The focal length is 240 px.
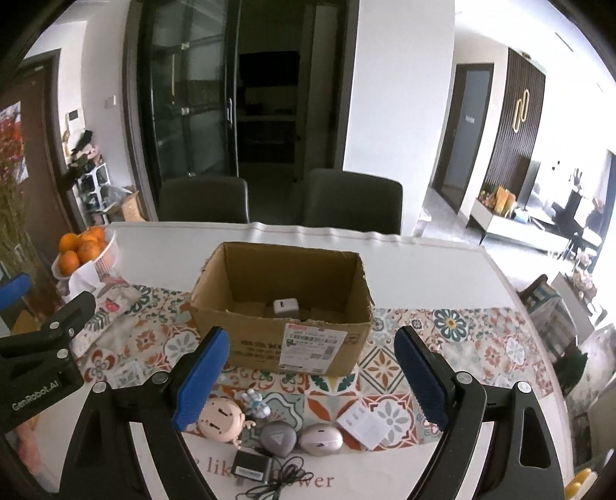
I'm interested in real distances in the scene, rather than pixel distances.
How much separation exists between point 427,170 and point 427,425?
1523mm

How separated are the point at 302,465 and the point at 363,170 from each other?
149.9 cm

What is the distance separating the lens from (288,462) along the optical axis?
0.253 meters

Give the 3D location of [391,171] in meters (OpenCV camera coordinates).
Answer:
(0.522, -0.606, 1.400)

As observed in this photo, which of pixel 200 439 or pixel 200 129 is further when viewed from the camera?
pixel 200 129

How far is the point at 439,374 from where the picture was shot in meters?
0.071

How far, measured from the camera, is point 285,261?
0.394 m

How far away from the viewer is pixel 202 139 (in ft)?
4.509

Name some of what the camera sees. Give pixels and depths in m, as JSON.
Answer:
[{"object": "white card", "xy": [364, 420], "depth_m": 0.296}, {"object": "white charger", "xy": [286, 308], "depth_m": 0.413}, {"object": "pink doll-head toy", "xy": [221, 419], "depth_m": 0.267}, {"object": "open cardboard box", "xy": [284, 338], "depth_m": 0.290}]

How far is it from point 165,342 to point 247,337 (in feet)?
0.739

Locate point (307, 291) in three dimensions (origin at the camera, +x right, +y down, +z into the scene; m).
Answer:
(-0.007, 0.050, 0.435)

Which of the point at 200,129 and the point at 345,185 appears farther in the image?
the point at 200,129

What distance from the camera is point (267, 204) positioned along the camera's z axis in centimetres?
232.6

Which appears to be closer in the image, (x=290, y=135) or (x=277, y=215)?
(x=277, y=215)

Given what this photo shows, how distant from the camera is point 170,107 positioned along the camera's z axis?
118.4 cm

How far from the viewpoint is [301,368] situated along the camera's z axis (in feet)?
1.134

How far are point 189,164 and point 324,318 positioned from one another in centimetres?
165.1

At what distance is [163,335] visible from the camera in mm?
394
